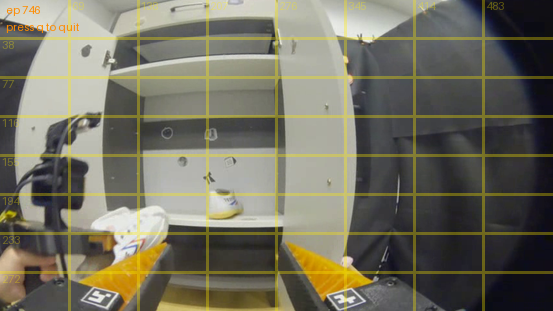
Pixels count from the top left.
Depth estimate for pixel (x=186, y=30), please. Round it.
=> 49 cm
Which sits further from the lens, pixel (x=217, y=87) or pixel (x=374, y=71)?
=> pixel (x=374, y=71)
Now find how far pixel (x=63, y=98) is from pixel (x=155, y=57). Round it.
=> 49 cm
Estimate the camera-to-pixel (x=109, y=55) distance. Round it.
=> 37 cm
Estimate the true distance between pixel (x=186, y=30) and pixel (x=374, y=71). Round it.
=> 111 cm
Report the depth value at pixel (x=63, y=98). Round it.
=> 24 cm
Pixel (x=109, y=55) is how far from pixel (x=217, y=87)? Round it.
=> 40 cm
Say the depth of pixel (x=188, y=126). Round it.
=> 70 cm
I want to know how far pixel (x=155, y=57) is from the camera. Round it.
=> 62 cm
